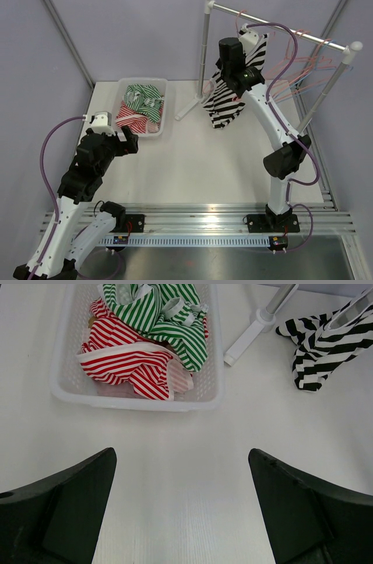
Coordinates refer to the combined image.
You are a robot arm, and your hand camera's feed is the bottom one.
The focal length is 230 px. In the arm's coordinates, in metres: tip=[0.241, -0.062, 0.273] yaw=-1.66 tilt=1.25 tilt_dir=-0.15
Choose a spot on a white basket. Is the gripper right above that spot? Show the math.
White basket: pixel (140, 404)
Where the gripper would land: (156, 493)
Offset right in the picture ≈ -0.037 m
Offset up in the picture ≈ 0.116 m
Picture right, in the arm's axes = (cos(yaw), sin(yaw)) = (cos(-1.66), sin(-1.66)) = (-0.089, -0.996)
Picture up, in the arm's axes = (-sin(yaw), cos(yaw)) = (0.996, -0.089)
Move = offset right × picture right + offset up × picture up = -0.037 × (-0.089, -0.996) + 0.116 × (0.996, -0.089) = (0.119, 0.027) m
Goal = tip + move = (0.241, -0.062) + (0.119, 0.027) = (0.360, -0.035) m
Distance to move = √(0.119² + 0.027²) = 0.122 m
Lined up (within 0.02 m)? 0.122 ≥ 0.02, so no
